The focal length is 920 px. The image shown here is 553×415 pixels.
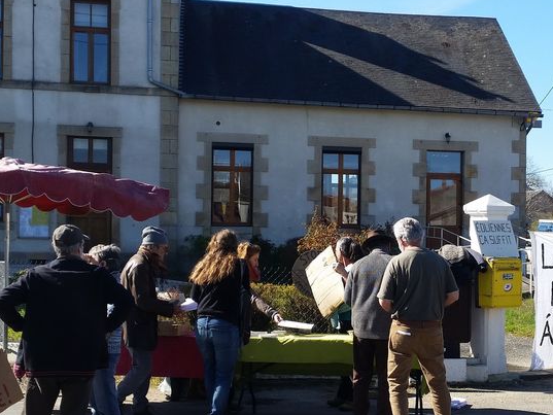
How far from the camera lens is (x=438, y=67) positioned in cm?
2535

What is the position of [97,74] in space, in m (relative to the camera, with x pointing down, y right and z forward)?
(-3.25, -4.34, 23.27)

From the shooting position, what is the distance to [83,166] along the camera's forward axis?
2306 cm

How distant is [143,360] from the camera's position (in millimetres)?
7848

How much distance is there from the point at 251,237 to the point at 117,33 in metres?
5.94

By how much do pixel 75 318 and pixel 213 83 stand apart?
18.2 metres

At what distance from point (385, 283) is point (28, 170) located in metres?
4.73

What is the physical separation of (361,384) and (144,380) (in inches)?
72.2

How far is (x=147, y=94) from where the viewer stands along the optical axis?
23.1 m

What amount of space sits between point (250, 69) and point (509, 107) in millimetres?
6905

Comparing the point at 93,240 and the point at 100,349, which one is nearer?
the point at 100,349

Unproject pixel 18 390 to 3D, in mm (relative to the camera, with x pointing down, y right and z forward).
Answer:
(1298, -1811, 6741)

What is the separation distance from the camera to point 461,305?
10058 mm

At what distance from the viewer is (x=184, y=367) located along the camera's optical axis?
27.9 ft

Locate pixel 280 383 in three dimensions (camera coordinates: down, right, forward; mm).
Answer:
(1982, 51, 10381)

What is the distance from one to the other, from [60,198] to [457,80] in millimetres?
16560

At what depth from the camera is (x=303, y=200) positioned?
23873 millimetres

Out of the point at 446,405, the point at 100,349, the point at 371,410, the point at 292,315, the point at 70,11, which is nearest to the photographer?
the point at 100,349

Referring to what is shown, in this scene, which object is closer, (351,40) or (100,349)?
(100,349)

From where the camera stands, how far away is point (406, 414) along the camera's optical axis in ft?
23.4

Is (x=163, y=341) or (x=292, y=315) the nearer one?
(x=163, y=341)

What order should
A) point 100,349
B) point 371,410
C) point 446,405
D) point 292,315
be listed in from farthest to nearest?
point 292,315 > point 371,410 > point 446,405 > point 100,349

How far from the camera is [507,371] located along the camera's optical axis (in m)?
10.3
